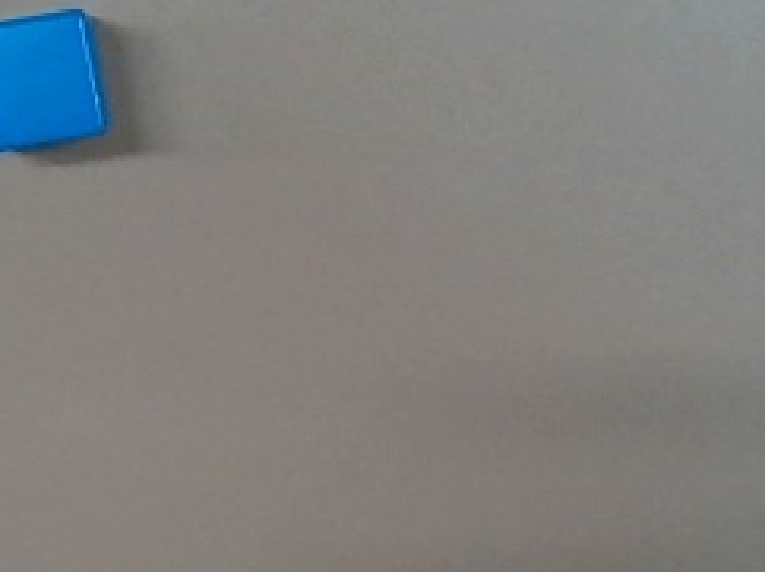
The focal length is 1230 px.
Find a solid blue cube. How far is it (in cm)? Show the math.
Location: (39, 86)
Edges: (24, 18), (48, 142)
Apparent size = sqrt((48 - 24)^2 + (142 - 18)^2) = 126 px
Actual size ≈ 4.9 cm
Depth = focal length * actual size / apparent size = 1230 * 4.9 / 126 = 47.8 cm
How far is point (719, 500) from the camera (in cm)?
61.2
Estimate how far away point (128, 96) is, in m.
0.540
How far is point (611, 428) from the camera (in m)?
0.597
